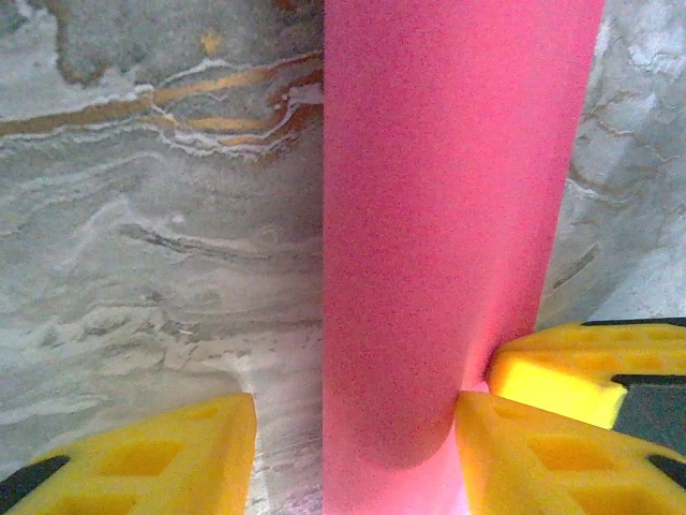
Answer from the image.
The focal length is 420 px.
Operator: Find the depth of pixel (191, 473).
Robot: Roughly 0.061 meters
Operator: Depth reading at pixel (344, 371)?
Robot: Roughly 0.090 meters
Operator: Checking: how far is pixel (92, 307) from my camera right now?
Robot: Roughly 0.070 meters
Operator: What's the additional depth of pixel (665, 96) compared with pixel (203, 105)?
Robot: Roughly 0.066 meters
